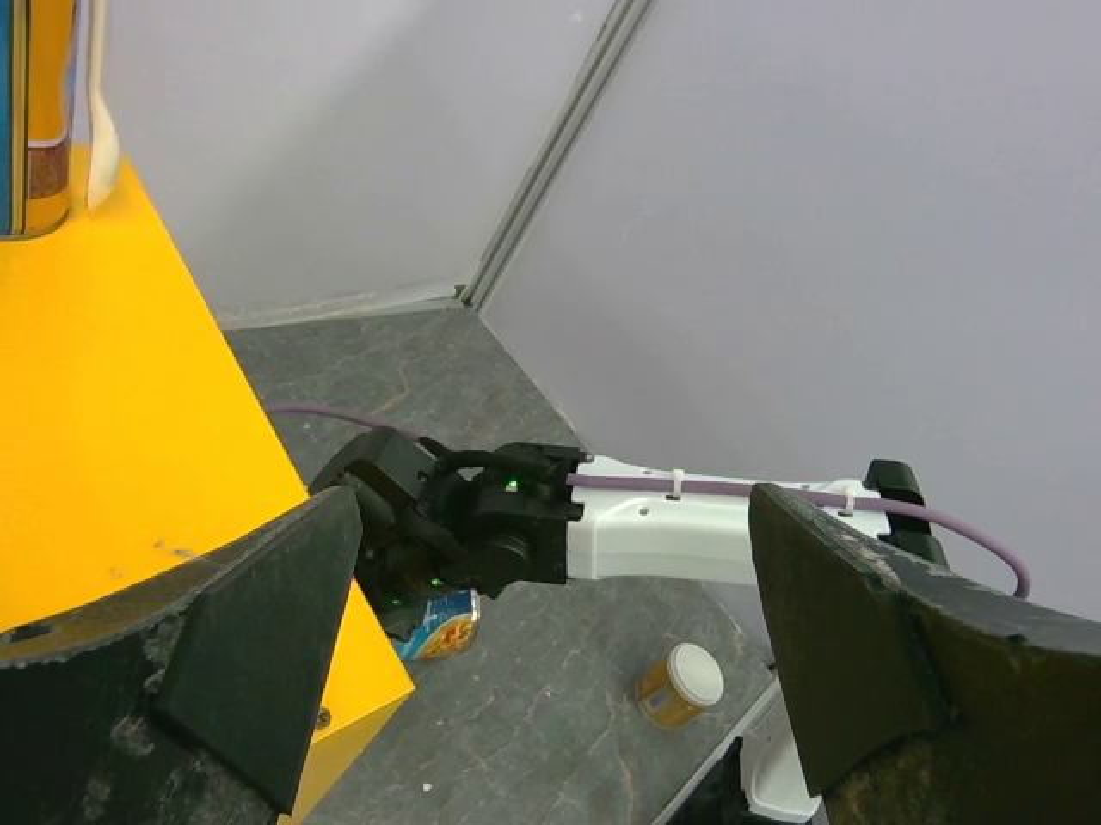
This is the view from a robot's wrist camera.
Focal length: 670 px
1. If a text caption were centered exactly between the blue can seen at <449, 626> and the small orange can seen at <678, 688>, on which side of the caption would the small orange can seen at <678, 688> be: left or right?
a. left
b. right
b
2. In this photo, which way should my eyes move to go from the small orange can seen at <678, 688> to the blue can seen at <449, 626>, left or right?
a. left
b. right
a
